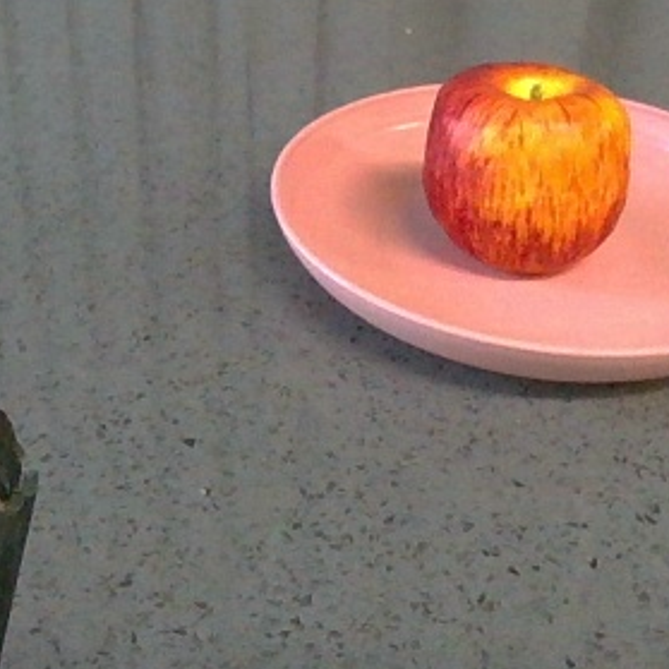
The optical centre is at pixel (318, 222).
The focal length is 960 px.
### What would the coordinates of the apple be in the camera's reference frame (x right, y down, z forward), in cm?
(6.5, -1.7, 30.0)

